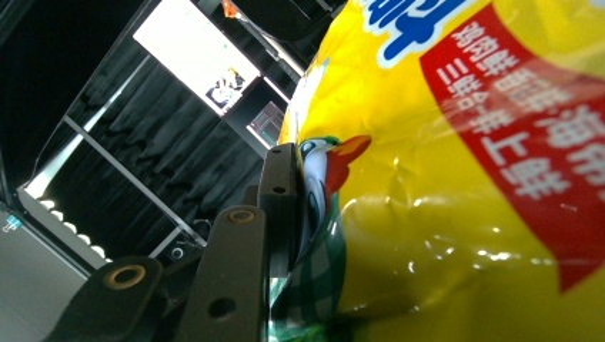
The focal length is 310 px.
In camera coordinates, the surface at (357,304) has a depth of 0.06 m.
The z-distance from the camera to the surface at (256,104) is 1.96 m.
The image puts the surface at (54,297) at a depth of 2.13 m.
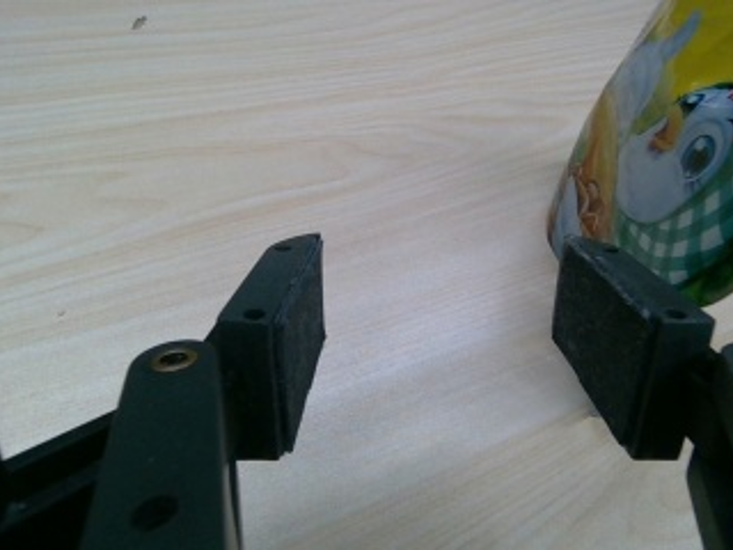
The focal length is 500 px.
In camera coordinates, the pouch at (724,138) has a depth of 0.10 m.
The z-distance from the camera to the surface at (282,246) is 0.11 m.
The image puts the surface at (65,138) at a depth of 0.22 m.
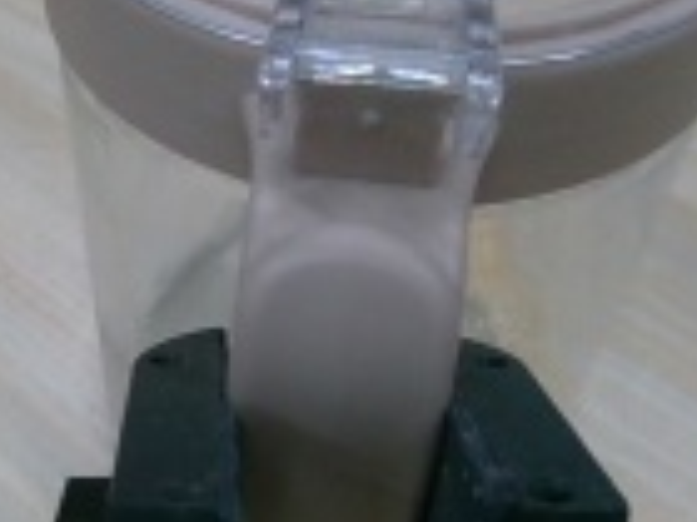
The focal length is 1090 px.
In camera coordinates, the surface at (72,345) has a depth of 0.19 m.
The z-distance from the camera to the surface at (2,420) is 0.18 m.
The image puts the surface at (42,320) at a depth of 0.19 m.
